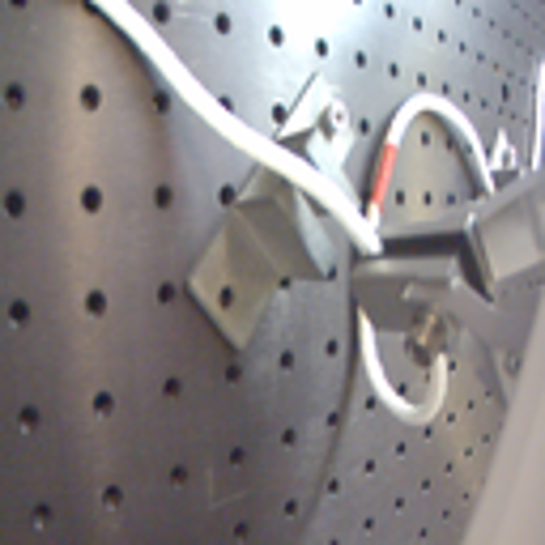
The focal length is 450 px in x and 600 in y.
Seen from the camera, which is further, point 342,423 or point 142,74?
point 342,423

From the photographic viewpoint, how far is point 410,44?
0.217 m

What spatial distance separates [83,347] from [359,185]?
0.418 feet

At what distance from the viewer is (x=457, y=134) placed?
0.242 meters

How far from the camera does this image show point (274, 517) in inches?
6.80

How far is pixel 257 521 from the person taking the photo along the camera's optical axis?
0.549ft

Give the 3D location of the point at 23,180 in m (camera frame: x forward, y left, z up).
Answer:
(0.115, 0.073, 0.021)

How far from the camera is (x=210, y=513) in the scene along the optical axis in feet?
0.508

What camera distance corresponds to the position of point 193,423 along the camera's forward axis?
0.494ft

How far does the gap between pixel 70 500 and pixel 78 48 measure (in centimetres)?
10.6

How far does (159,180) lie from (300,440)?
0.315ft

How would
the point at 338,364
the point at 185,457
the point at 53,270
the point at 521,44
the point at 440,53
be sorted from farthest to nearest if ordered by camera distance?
the point at 521,44
the point at 440,53
the point at 338,364
the point at 185,457
the point at 53,270

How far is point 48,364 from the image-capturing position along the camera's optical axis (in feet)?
0.396

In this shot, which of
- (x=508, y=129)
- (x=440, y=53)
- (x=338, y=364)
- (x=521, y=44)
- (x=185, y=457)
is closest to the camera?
(x=185, y=457)

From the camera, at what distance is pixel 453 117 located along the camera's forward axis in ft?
0.758

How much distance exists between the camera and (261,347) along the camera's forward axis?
0.167 meters

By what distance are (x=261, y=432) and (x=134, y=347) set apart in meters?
0.057

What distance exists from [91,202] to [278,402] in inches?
3.53

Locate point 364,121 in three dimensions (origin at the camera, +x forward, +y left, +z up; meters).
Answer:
(0.200, -0.040, 0.054)

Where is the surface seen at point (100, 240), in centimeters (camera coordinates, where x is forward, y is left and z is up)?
(13.0, 5.4, 0.8)

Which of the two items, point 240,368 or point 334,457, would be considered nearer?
point 240,368

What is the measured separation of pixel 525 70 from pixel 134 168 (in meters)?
0.323

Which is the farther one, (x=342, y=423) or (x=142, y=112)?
(x=342, y=423)
